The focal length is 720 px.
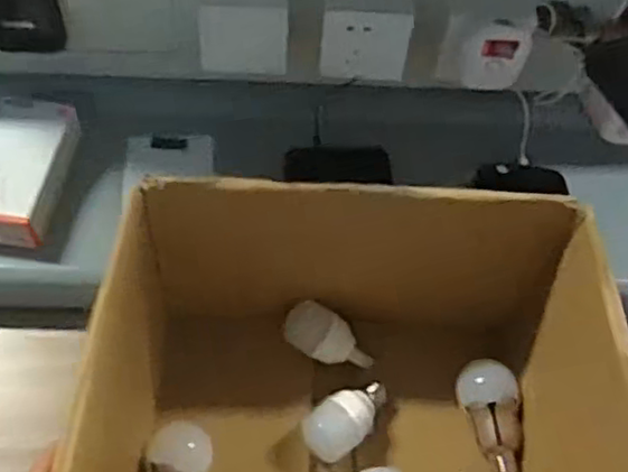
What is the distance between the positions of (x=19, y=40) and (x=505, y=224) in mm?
549

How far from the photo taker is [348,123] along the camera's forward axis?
2.668ft

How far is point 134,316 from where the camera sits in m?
0.616

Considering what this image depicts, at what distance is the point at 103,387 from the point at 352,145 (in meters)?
0.405

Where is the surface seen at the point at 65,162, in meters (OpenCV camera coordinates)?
(-0.274, -0.081, 0.793)

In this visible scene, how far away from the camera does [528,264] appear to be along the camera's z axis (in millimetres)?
705

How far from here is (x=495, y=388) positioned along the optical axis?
0.702 m

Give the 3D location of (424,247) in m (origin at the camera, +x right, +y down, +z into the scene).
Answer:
(0.118, 0.012, 0.771)

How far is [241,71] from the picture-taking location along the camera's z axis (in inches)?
29.83

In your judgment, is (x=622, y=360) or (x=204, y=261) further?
(x=204, y=261)

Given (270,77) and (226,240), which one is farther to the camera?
(226,240)

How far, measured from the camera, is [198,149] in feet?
2.715

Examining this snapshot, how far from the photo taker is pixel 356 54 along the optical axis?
733mm

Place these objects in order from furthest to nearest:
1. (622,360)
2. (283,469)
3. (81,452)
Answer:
(283,469), (622,360), (81,452)

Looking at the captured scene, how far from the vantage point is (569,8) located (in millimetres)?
746

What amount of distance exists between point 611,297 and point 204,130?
0.478m

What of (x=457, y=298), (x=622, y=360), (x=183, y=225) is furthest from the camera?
(x=183, y=225)

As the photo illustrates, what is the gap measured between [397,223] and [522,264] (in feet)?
0.456

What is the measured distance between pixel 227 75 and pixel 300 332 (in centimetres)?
28.0

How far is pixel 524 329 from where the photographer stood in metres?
0.723

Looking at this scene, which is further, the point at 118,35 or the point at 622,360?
the point at 118,35

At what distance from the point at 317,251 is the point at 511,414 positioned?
0.896 feet

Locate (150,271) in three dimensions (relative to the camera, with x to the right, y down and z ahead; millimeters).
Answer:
(-149, 33, 659)
